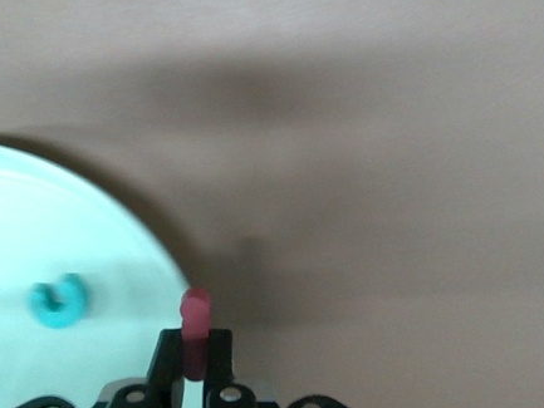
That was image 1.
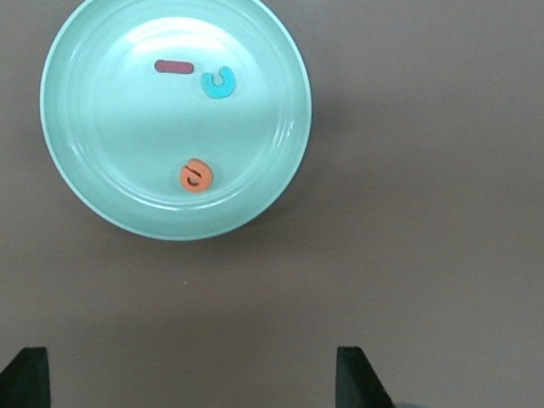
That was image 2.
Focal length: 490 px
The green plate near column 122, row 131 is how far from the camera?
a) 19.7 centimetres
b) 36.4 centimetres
b) 36.4 centimetres
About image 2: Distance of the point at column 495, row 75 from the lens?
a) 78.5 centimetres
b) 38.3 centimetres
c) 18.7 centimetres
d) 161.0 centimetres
b) 38.3 centimetres
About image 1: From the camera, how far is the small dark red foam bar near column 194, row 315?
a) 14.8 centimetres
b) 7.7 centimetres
a) 14.8 centimetres
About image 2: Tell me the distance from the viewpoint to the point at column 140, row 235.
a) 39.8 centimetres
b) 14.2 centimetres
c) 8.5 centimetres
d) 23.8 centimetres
a) 39.8 centimetres
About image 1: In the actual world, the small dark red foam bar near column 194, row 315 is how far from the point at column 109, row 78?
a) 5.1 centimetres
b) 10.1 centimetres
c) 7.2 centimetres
b) 10.1 centimetres
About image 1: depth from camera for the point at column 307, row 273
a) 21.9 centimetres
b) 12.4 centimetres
a) 21.9 centimetres
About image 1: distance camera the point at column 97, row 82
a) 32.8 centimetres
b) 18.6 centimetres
b) 18.6 centimetres
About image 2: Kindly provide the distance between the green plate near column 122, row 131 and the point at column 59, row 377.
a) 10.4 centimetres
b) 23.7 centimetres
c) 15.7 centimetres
b) 23.7 centimetres
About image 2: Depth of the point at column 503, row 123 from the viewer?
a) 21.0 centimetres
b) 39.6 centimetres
b) 39.6 centimetres
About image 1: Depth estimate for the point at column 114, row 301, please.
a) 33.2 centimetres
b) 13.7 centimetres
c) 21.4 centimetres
c) 21.4 centimetres
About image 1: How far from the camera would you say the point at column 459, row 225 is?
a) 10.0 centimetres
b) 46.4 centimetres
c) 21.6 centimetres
c) 21.6 centimetres
